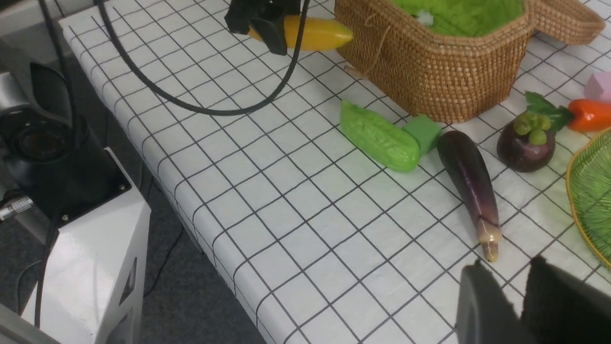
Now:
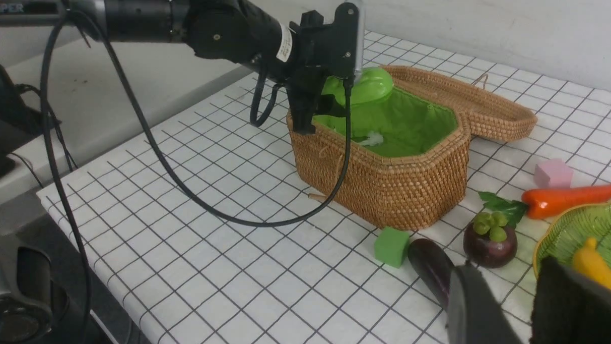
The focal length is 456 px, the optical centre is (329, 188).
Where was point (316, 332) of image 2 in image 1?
[332, 204]
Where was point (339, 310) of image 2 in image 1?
[358, 188]
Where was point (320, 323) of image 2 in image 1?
[337, 197]
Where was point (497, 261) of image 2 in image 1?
[529, 165]
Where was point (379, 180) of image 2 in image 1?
[425, 59]
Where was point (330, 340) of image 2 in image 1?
[345, 214]
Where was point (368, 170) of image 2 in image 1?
[416, 47]
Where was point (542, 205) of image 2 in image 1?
[589, 117]
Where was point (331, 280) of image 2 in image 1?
[354, 158]
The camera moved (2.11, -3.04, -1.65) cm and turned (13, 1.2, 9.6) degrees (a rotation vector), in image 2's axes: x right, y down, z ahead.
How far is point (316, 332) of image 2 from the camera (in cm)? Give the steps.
Match in image 1: (332, 204)
Lens distortion: small
Corrected for the turn = (332, 204) rotated by (-13, -1.2, -9.6) degrees = (334, 310)
Parallax in y = 310 - 332 = -22 px
Pixels from centre = 310 - 188 = 122 px
Depth = (focal length * move down - pixels from centre * move ahead) / parallax = (456 * (-3.04) - 122 * (-1.65)) / (-22) = (-1386.24 - (-201.3)) / (-22) = -1184.94 / (-22) = 53.9 cm
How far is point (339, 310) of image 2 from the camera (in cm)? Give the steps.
Match in image 1: (358, 188)
Lens distortion: small
Corrected for the turn = (358, 188) rotated by (-13, -1.2, -9.6) degrees = (357, 288)
Parallax in y = 288 - 310 = -22 px
Pixels from centre = 288 - 188 = 100 px
Depth = (focal length * move down - pixels from centre * move ahead) / parallax = (456 * (-3.04) - 100 * (-1.65)) / (-22) = (-1386.24 - (-165)) / (-22) = -1221.24 / (-22) = 55.5 cm
